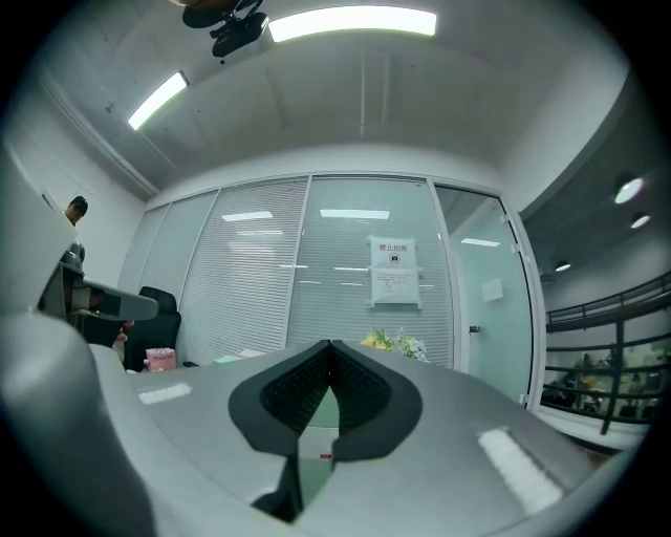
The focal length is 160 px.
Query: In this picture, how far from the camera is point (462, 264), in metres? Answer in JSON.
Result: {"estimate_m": 1.313}
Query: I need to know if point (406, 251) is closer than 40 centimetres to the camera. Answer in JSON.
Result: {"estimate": false}
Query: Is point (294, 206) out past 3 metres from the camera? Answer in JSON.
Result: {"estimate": false}
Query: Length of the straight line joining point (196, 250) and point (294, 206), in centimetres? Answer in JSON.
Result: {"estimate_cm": 103.8}
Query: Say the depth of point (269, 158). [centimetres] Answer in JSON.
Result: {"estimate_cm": 152.1}
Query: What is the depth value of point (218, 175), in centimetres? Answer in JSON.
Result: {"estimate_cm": 156.4}
